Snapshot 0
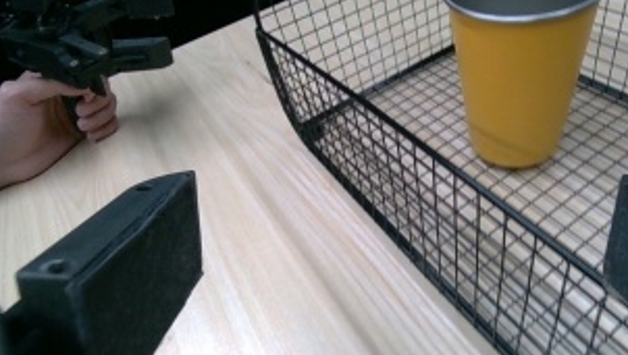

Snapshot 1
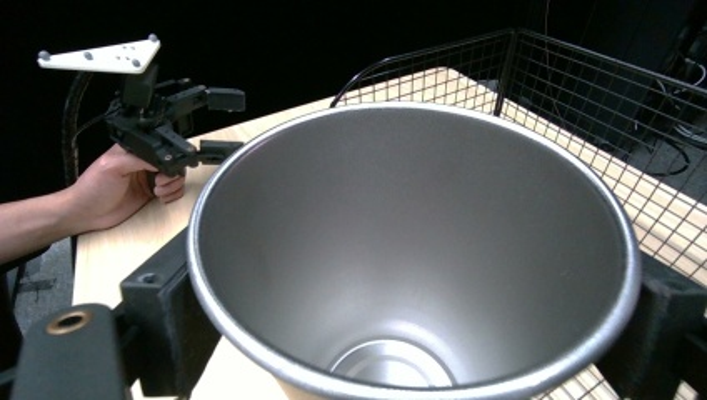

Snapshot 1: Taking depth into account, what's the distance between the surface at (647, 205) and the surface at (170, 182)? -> About 20.3 inches.
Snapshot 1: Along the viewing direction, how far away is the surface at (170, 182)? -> About 16.0 inches.
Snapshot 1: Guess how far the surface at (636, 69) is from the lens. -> About 10.1 inches.
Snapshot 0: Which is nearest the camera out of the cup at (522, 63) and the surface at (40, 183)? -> The cup at (522, 63).
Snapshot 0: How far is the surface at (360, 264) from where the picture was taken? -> About 10.9 inches.
